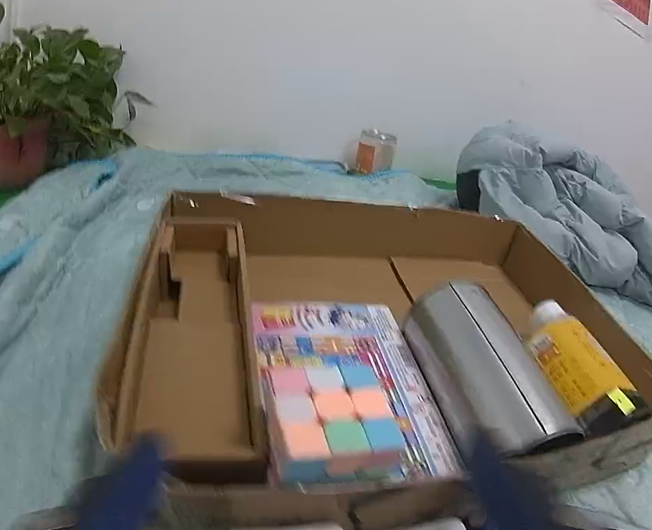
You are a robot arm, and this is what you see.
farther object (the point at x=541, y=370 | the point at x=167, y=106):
point at x=167, y=106
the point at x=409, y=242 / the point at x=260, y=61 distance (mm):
633
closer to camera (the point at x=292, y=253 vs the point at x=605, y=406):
point at x=605, y=406
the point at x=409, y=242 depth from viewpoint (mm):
600
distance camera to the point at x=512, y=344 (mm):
306
